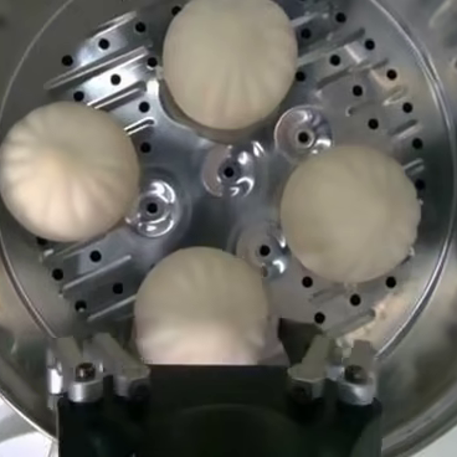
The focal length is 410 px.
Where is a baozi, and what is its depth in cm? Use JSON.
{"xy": [203, 304], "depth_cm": 22.4}
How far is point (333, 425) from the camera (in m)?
0.134
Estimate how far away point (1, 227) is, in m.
0.230
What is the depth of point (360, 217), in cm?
19.9
